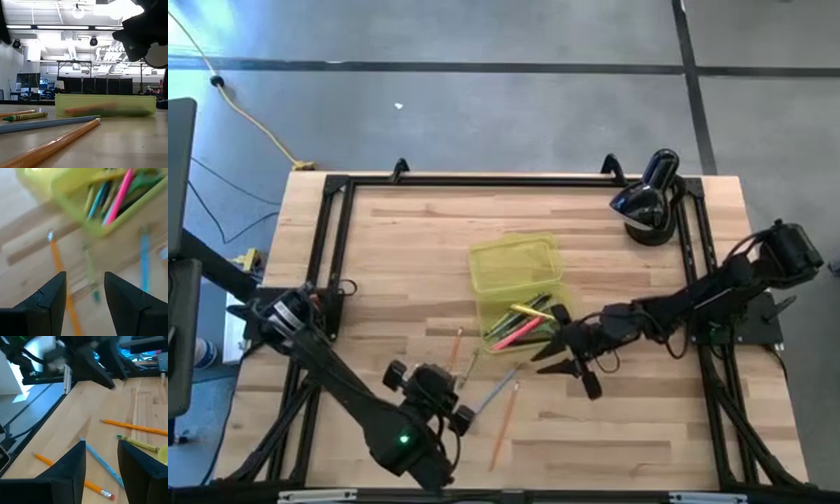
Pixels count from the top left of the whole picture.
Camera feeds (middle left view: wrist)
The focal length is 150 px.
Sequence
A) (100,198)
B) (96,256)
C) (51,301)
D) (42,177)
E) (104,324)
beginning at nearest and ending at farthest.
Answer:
(51,301) < (104,324) < (96,256) < (100,198) < (42,177)

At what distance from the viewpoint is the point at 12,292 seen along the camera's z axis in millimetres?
208

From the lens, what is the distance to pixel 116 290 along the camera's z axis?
0.269 ft

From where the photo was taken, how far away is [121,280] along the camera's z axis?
0.296 feet

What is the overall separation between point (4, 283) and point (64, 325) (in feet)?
0.345

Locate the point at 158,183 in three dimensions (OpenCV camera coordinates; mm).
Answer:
(137, -128, 291)

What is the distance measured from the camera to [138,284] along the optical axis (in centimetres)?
21.0

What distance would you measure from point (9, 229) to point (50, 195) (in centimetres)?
10.0

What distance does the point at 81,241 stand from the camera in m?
0.242

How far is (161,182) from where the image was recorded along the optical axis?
290 mm

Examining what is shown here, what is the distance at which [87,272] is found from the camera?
0.219 m

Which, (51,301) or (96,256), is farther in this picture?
(96,256)

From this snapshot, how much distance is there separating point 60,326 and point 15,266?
0.555ft

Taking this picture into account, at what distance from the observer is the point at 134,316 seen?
6.5cm

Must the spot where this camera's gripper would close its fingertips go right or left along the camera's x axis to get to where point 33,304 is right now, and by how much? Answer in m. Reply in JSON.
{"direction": "left", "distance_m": 0.023}

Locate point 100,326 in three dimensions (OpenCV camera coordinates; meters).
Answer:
(0.020, 0.092, 0.189)

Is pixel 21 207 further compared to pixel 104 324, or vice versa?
pixel 21 207

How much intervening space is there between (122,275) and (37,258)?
12.9 cm

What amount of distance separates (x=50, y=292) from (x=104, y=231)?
0.617ft

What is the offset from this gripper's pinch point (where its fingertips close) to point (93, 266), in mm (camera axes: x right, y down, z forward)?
(11, 1, 113)

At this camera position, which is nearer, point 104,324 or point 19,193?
point 104,324

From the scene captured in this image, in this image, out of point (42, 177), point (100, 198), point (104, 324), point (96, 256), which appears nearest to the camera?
point (104, 324)

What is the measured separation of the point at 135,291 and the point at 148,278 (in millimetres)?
153

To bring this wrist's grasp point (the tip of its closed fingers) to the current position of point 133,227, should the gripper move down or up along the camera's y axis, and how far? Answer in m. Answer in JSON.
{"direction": "up", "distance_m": 0.060}

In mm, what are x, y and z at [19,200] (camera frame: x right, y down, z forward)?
(-123, -98, 281)

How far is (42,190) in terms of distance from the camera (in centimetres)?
29.1

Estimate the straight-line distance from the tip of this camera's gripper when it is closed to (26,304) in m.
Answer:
0.056
